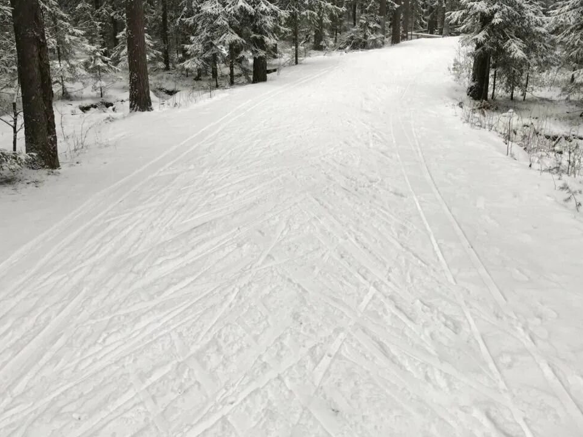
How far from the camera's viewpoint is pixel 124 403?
2743 millimetres

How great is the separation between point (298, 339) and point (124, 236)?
2623 millimetres

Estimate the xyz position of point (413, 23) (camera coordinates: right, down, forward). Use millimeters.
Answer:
(11332, -18098, 36878)

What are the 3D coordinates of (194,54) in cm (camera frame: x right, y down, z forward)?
(-374, -640, 1620)

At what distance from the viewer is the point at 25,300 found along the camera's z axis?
12.5 ft

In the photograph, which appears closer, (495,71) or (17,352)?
(17,352)

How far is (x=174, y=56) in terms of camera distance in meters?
22.4

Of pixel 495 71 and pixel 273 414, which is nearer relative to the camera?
pixel 273 414

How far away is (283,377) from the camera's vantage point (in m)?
2.84

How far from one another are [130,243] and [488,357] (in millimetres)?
3652

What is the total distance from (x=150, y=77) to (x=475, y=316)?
61.7ft

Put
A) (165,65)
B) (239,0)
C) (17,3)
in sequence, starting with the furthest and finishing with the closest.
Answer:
1. (165,65)
2. (239,0)
3. (17,3)

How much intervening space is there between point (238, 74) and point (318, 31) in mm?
8506

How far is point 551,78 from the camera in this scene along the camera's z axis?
48.8 feet

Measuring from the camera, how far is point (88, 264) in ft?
14.2

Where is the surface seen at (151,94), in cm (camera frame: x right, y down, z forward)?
(-526, -471, 1604)

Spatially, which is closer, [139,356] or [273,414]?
[273,414]

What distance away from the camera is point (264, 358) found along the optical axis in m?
3.00

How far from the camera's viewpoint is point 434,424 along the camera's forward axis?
97.1 inches

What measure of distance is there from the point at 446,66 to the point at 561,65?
21.2ft

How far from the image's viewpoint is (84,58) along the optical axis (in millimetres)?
15558

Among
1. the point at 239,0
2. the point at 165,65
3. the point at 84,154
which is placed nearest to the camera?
the point at 84,154

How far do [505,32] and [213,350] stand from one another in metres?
11.7
